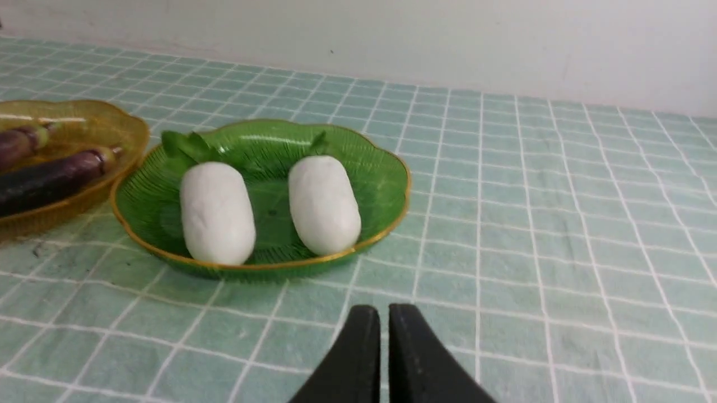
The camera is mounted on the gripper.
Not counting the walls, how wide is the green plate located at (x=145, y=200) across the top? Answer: 23.0 cm
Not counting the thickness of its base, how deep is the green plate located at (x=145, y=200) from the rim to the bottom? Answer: 3.9 cm
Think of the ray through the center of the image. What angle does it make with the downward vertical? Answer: 57°
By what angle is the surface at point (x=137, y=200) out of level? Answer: 58°
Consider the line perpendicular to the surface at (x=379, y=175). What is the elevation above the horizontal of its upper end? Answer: 36°
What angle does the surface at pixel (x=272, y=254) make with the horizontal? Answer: 14°
